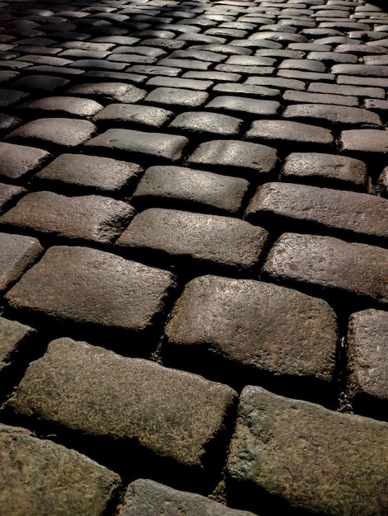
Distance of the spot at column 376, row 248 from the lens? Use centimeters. 82.3 centimeters.
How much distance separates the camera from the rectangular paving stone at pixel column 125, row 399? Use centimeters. 64.7 centimeters.
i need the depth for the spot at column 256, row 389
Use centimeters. 65.7 centimeters.
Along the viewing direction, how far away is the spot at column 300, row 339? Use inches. 27.6 inches.
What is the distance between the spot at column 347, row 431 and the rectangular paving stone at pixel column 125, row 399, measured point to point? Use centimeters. 21.5 centimeters.
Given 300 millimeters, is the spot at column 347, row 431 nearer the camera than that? No.
